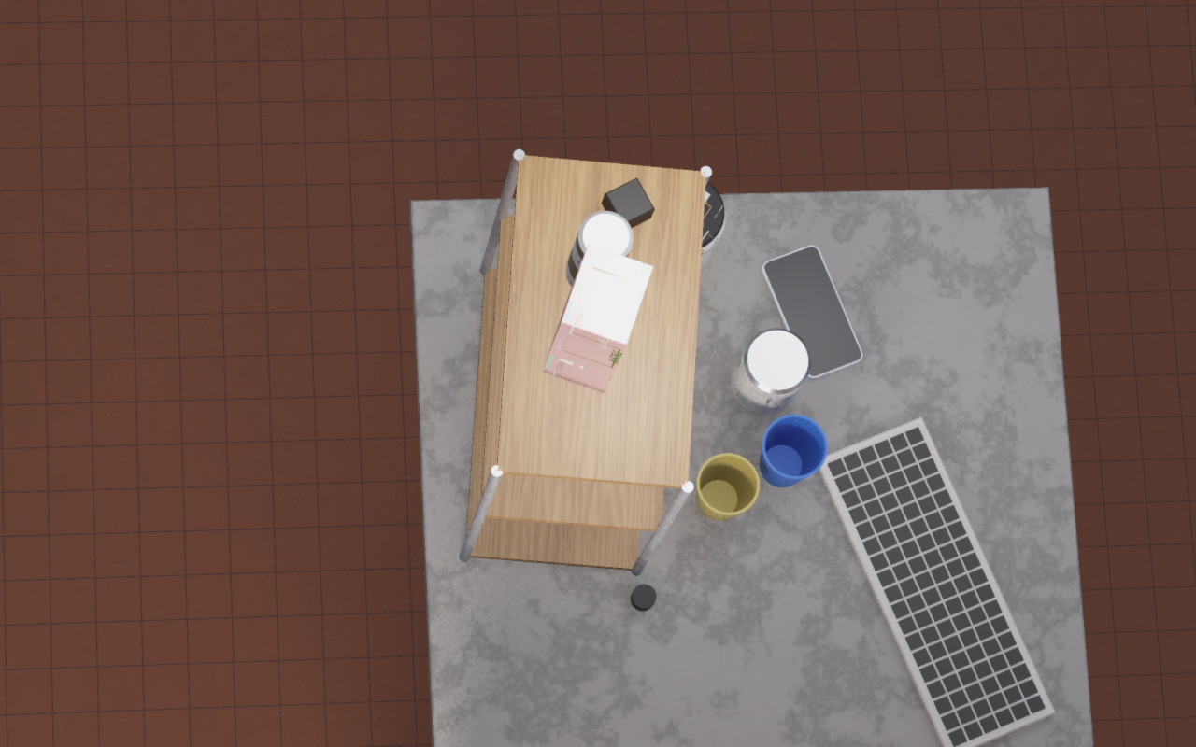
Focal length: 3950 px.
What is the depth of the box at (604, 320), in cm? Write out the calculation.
Actual span ~ 6.6 cm
Edge pixels: (565, 307), (631, 330)
Apparent span = sqrt((631 - 565)**2 + (330 - 307)**2) = 70 px
Distance = focal length * actual span / apparent span = 3950 * 6.6 / 70 = 372.4 cm
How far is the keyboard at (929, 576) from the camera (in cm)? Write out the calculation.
Actual span ~ 35.6 cm
Edge pixels: (868, 438), (1001, 736)
Apparent span = sqrt((1001 - 868)**2 + (736 - 438)**2) = 326 px
Distance = focal length * actual span / apparent span = 3950 * 35.6 / 326 = 431.3 cm
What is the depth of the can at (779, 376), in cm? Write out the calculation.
Actual span ~ 7.1 cm
Edge pixels: (742, 354), (799, 388)
Apparent span = sqrt((799 - 742)**2 + (388 - 354)**2) = 66 px
Distance = focal length * actual span / apparent span = 3950 * 7.1 / 66 = 424.9 cm
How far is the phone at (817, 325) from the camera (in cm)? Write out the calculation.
Actual span ~ 14.4 cm
Edge pixels: (787, 253), (837, 371)
Apparent span = sqrt((837 - 787)**2 + (371 - 253)**2) = 128 px
Distance = focal length * actual span / apparent span = 3950 * 14.4 / 128 = 444.4 cm
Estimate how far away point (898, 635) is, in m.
4.301
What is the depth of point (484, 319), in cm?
433.9
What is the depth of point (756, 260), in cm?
439.8
